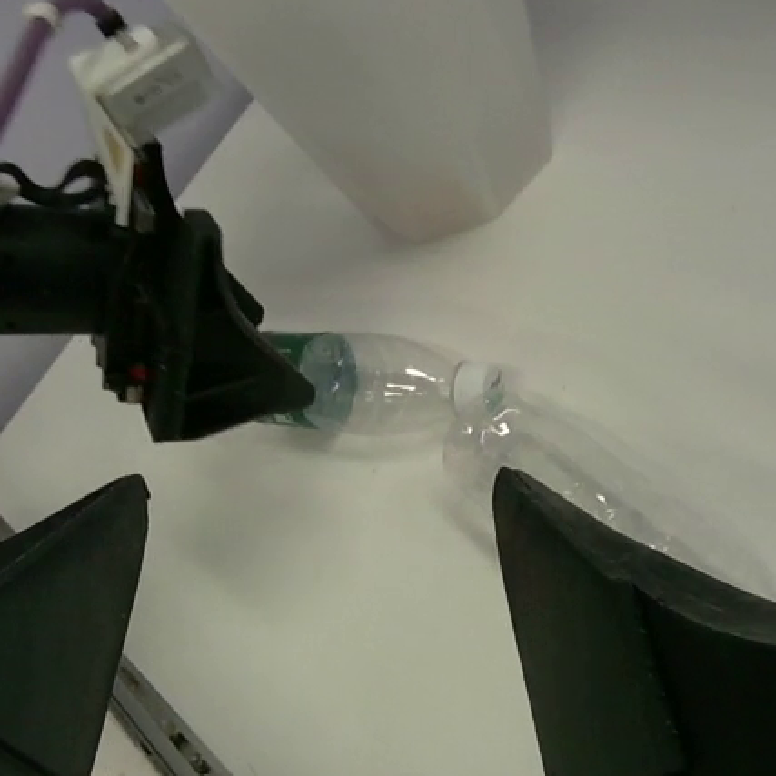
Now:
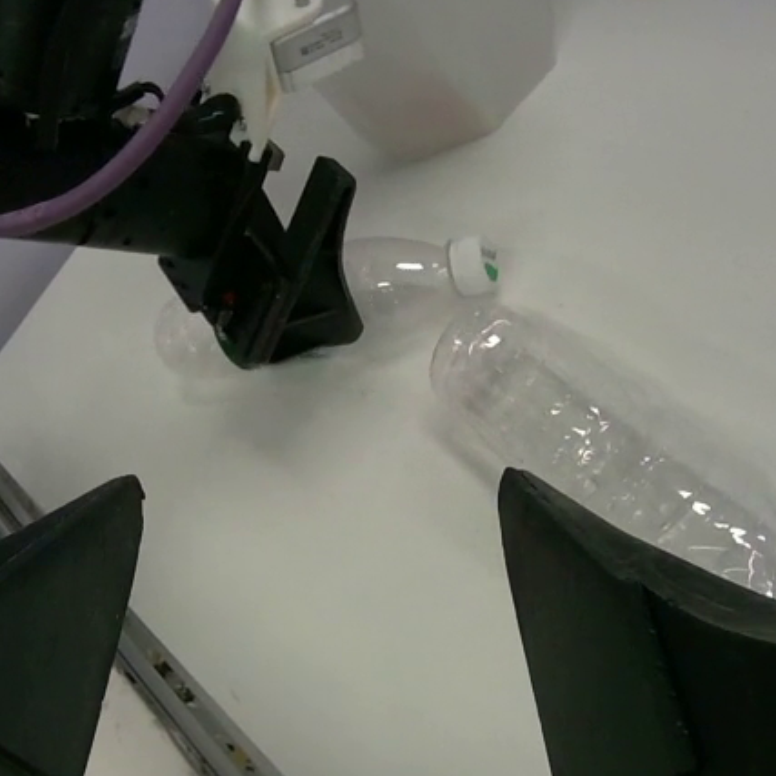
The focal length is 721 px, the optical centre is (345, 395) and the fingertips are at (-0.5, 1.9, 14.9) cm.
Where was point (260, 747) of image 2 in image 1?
out of view
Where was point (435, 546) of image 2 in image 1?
[446, 619]
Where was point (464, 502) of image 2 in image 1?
[472, 575]
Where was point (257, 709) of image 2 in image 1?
out of view
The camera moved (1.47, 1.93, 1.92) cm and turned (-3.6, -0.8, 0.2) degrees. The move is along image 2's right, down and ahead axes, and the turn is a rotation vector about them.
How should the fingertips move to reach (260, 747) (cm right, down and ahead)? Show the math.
In image 1: out of view, so can't triangulate
Depth ≈ 36.0 cm
Right of the camera = (x − centre x) × depth / focal length = (260 − 345) × 36.0 / 721 = -4.2 cm
Down from the camera = (y − centre y) × depth / focal length = (747 − 395) × 36.0 / 721 = 17.6 cm
From the fingertips = (right, down, depth) − fingertips = (-4.2, 17.6, 36.0) − (-0.5, 1.9, 14.9) = (-3.7, 15.7, 21.1) cm
Would closing now pinch that exact spot? no
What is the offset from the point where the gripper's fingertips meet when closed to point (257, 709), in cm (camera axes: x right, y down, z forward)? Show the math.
In image 1: out of view, so can't triangulate
Depth ≈ 37.1 cm
Right of the camera ≈ -4.6 cm
Down from the camera ≈ 16.3 cm
From the fingertips = (right, down, depth) − fingertips = (-4.6, 16.3, 37.1) − (-0.5, 1.9, 14.9) = (-4.1, 14.4, 22.2) cm
Would closing now pinch that exact spot? no
